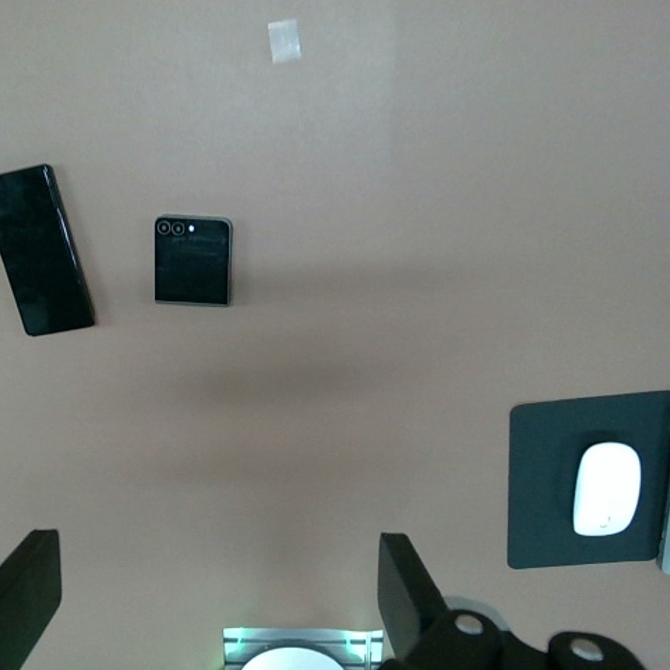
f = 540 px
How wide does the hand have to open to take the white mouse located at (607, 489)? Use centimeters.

6.4cm

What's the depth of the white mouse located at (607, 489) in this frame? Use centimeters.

55.3cm

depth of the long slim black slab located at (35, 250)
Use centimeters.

51.4cm

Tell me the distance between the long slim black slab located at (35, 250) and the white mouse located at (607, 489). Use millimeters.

622mm

